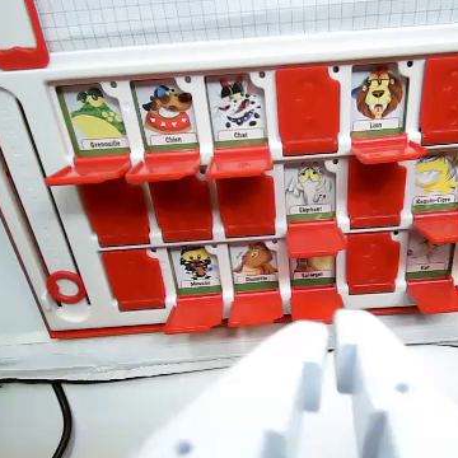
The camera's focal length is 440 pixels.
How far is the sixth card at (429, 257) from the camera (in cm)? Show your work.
Physical size ≈ 2.5 cm
Opposite edges: (407, 255), (450, 260)
Apparent size = sqrt((450 - 407)^2 + (260 - 255)^2) = 43 px
Depth = focal length * physical size / apparent size = 440 * 2.5 / 43 = 25.6 cm
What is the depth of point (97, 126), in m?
0.20
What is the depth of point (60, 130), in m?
0.20
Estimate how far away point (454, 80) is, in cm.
19.5
